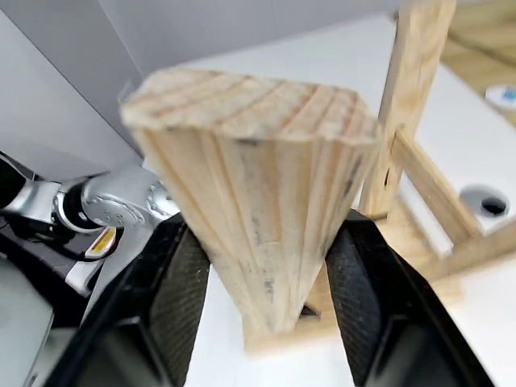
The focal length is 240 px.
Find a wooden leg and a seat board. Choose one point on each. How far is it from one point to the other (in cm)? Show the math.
Wooden leg: at (251, 177), depth ≈ 5.7 cm
Seat board: at (262, 193), depth ≈ 5.8 cm
Difference in the image plane ≈ 0.5 cm
Depth difference = 5.8 − 5.7 = 0.1 cm
Distance = √(difference in the image plane² + depth difference²) = √(0.5² + 0.1²) = 0.5 cm
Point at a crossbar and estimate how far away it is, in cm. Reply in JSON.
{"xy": [431, 189], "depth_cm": 21.3}
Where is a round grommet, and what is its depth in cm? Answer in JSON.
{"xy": [484, 201], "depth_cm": 34.6}
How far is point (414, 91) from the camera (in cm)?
21.8
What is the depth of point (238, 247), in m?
0.074
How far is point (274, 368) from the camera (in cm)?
26.6
